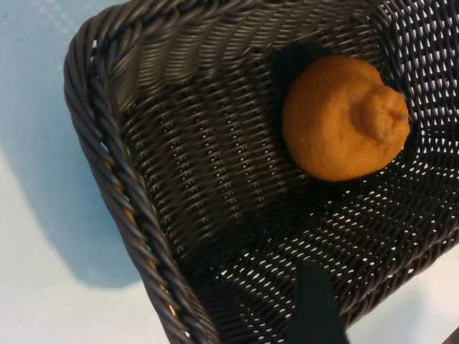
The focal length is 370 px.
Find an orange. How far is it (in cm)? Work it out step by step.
Pixel: (344, 118)
Endpoints: (297, 79), (387, 164)
Size in the image = √((387 - 297)² + (164 - 79)²) = 124 px
Actual size ≈ 6.3 cm
Distance from the camera = focal length × actual size / size in the image = 370 × 6.3 / 124 = 18.8 cm
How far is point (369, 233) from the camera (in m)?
0.189
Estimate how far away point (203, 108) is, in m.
0.180
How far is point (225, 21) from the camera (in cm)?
14.4
